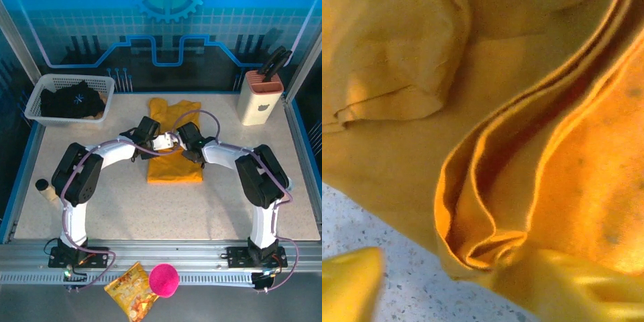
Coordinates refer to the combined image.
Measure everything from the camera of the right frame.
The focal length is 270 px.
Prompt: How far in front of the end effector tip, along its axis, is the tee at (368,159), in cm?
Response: 6.4 centimetres

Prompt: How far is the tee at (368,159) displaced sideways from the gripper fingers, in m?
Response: 0.048 metres left

